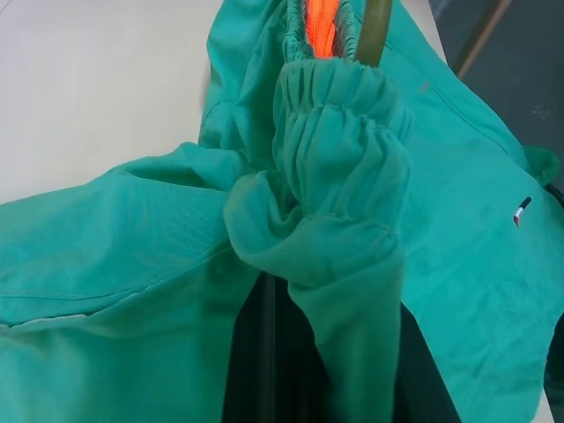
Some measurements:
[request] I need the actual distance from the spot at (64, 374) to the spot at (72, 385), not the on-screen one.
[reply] About 0.4 centimetres.
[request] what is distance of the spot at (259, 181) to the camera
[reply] About 7.4 centimetres.
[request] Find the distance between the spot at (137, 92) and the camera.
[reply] About 23.8 centimetres.
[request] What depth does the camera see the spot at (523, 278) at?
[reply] About 13.4 centimetres.
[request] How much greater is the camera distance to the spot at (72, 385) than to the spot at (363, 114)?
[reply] About 4.0 centimetres.
